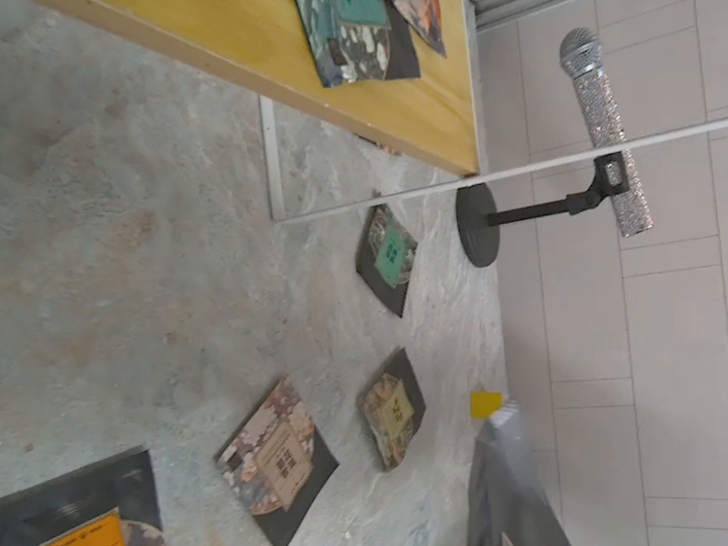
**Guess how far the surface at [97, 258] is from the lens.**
315 mm or so.

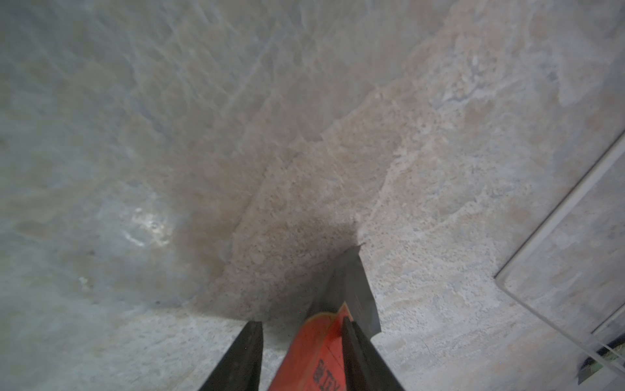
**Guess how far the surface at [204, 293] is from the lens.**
85 mm or so.

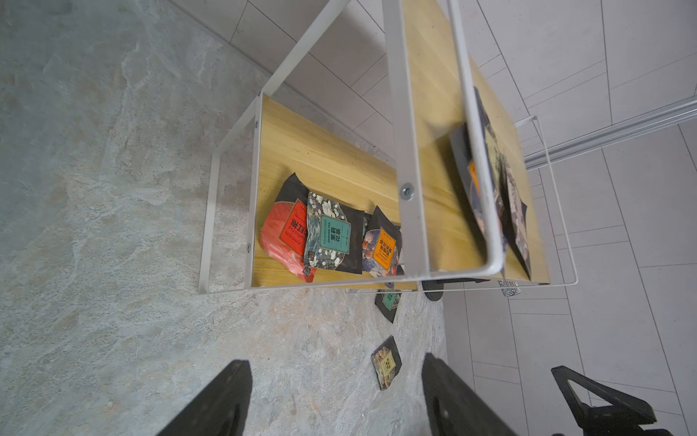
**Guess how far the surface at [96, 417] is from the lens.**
248 mm or so.

